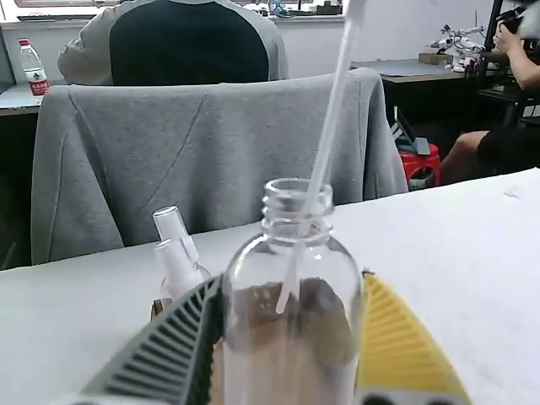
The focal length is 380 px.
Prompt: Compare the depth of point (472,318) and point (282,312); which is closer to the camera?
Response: point (282,312)

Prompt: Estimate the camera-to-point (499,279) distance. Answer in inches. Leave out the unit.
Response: 15.4

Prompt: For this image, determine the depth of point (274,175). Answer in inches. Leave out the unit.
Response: 21.9

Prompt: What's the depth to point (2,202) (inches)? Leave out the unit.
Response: 50.6

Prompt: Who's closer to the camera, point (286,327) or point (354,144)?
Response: point (286,327)

